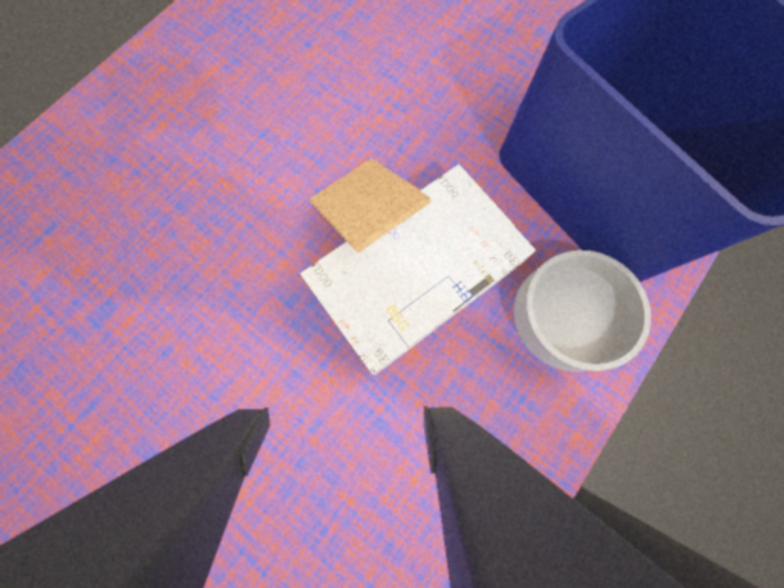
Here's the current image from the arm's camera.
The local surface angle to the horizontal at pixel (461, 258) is 0 deg.
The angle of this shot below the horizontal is 76 deg.
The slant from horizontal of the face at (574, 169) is 90 deg.
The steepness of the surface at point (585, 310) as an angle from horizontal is 0 deg.
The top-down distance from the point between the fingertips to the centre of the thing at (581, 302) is 6 inches.
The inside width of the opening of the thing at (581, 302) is 3 inches.
